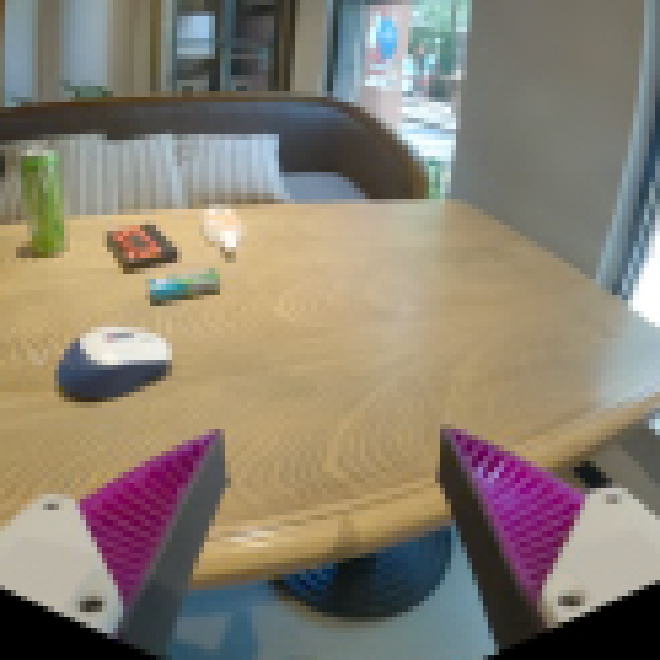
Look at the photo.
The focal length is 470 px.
**Depth of the mouse seen at (126, 351) from the viewer?**
39 centimeters.

**So how far away from us is point (501, 8) in this picture?**
115 centimeters.

**How far back from the lens is point (582, 45)?**
96 centimeters.

**Would point (265, 592) be farther from the viewpoint than point (72, 389)? Answer yes or no.**
Yes.

**how far away is point (324, 340) from the camera in this shot**
49 centimeters.

**Of the two, point (147, 507) and point (217, 45), which one is farther back?**
Point (217, 45).

**Next, the distance between point (265, 592) and the mouse seen at (126, 351).**
78 centimeters.

